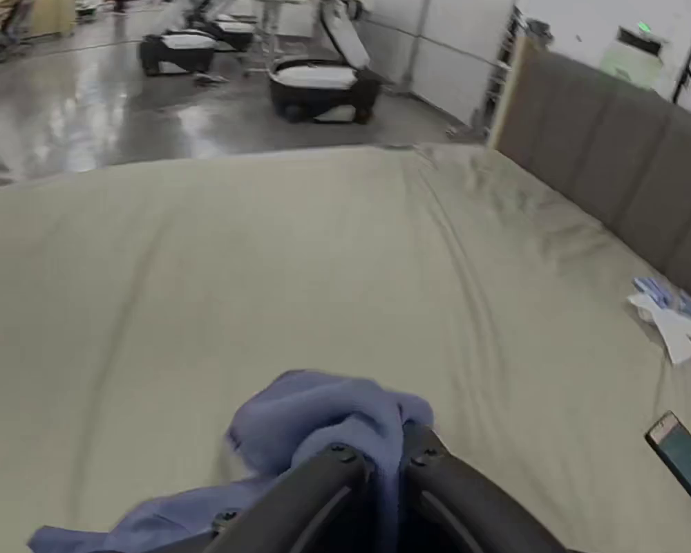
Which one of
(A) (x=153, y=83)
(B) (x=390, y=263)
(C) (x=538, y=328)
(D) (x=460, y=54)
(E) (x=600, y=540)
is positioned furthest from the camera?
(A) (x=153, y=83)

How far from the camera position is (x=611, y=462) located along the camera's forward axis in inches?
13.62

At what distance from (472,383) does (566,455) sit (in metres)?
0.14

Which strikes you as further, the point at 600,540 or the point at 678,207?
the point at 678,207

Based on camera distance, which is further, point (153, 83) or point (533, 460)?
point (153, 83)

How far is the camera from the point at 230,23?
4.04m

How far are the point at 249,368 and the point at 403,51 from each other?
3571 mm

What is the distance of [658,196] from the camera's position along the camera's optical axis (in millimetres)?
665

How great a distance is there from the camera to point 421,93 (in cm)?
309.1

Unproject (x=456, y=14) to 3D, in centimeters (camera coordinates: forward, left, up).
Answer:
(247.9, -79.6, 201.5)

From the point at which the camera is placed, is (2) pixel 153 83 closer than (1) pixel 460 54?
No

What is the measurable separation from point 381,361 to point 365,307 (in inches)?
3.49

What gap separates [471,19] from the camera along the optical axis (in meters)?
2.36

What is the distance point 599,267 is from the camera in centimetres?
65.8

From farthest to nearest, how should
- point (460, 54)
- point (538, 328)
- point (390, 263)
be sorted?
point (460, 54)
point (390, 263)
point (538, 328)

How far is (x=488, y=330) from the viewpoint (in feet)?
1.64

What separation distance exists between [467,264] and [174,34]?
3.62 m

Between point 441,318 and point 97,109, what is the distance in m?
3.06

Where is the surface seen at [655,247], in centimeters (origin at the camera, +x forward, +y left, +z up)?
(69.4, -69.2, 6.1)

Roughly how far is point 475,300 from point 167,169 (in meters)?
0.64

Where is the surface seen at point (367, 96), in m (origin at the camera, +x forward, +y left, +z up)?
(2.358, -0.119, 1.160)

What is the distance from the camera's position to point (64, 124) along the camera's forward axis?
7.271 ft

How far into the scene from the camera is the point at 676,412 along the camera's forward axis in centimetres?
39.4
